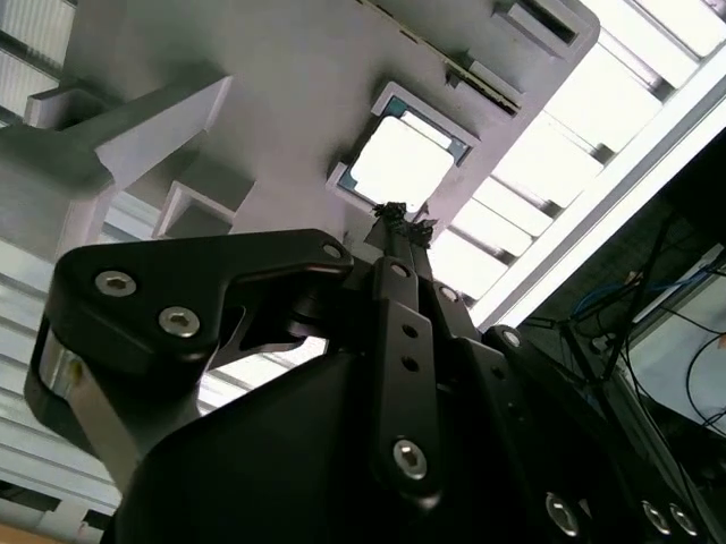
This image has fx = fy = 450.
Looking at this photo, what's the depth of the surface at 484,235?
The camera is 28 cm from the surface at 484,235.
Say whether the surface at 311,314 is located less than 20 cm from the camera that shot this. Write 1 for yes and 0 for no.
1
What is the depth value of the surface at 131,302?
The surface at 131,302 sits about 7 cm away.
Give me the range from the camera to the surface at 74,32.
22 cm, roughly.
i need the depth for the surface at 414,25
Close to 21 cm.
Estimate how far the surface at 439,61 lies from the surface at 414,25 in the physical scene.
Just about 2 cm.
